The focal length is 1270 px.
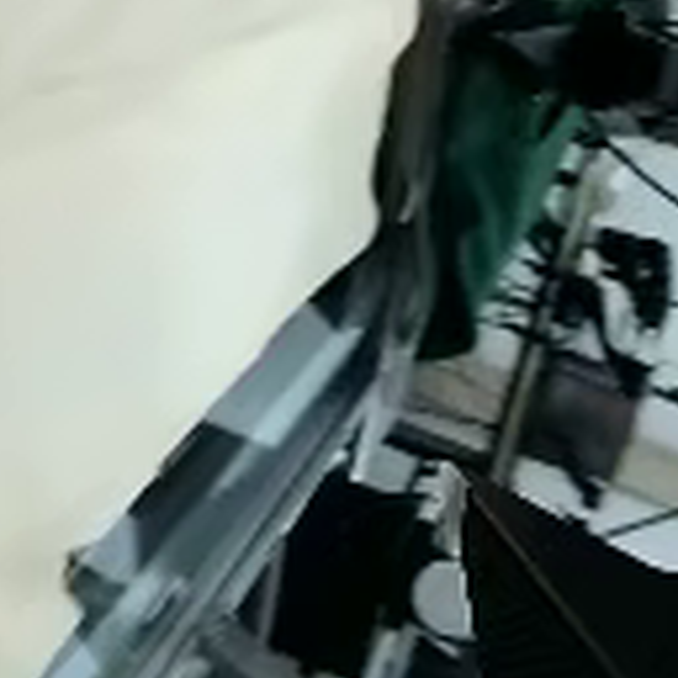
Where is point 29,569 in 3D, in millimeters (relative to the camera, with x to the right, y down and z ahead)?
(-123, 92, 500)

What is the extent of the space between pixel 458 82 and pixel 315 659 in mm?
414

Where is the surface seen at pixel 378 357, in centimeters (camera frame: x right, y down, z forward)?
(3.1, 1.5, 103.1)

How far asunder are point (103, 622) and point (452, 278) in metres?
0.480

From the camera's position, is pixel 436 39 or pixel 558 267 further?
pixel 558 267

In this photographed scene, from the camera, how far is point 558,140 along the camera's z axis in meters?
1.034

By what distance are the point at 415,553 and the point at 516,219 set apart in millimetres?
293

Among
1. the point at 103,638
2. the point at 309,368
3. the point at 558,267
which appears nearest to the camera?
the point at 103,638

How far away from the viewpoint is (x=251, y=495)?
82.2 centimetres

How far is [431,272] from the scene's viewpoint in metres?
0.998

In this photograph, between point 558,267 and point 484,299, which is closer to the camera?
point 484,299

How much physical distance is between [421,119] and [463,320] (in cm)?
18.5

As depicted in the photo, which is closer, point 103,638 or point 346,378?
point 103,638

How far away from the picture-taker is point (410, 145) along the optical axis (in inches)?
36.28

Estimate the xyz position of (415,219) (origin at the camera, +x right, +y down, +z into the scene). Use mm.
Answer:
(57, -89, 965)

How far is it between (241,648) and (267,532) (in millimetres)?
110

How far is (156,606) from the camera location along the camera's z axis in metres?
0.682

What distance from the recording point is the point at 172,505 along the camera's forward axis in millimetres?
680

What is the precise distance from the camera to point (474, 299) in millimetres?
1011

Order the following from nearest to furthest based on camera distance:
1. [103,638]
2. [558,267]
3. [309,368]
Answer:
[103,638] < [309,368] < [558,267]

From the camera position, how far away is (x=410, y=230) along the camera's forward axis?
3.183 feet

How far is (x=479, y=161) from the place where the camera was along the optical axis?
941 mm

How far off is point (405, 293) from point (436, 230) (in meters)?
0.060
